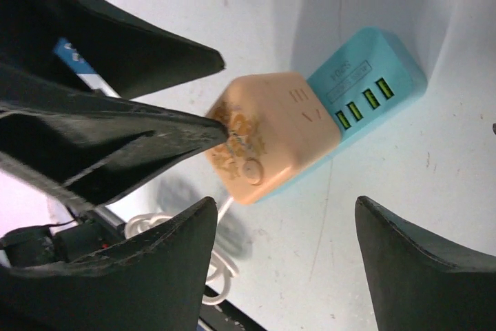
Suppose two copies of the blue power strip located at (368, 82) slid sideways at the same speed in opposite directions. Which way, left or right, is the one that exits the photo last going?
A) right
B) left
B) left
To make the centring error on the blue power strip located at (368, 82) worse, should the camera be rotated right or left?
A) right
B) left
B) left
